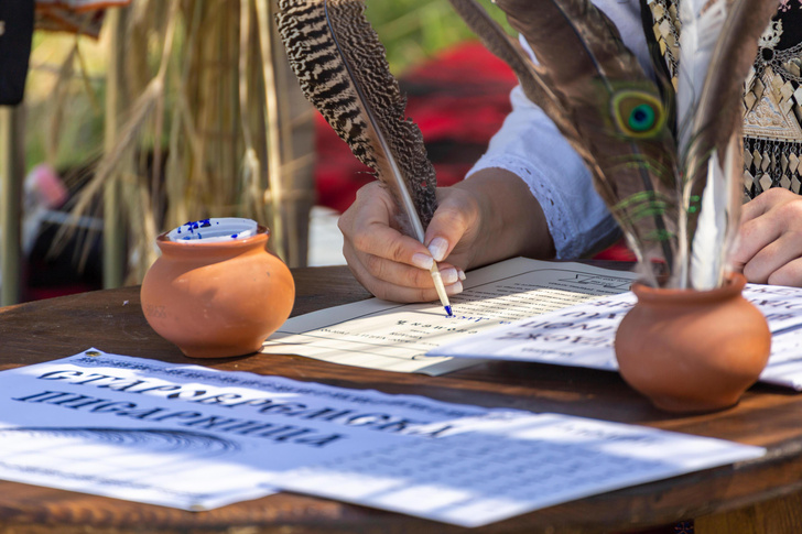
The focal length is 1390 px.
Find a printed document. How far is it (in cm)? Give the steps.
Location: (433, 327)
Edge pixels: (261, 350), (631, 274)
Apparent span = √((631 − 261)² + (350 − 274)²) = 378 px
Physical span ≈ 23.9 cm
Distance = focal length × physical span / apparent span = 1390 × 23.9 / 378 = 87.9 cm
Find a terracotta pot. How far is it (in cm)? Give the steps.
Location: (693, 346)
Edge pixels: (616, 351), (770, 340)
Apparent span = √((770 − 616)² + (351 − 340)²) = 154 px
Physical span ≈ 7.4 cm
Distance = focal length × physical span / apparent span = 1390 × 7.4 / 154 = 66.8 cm
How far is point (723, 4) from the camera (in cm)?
66.7
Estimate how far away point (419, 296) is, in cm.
92.0
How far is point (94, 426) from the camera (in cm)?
68.7
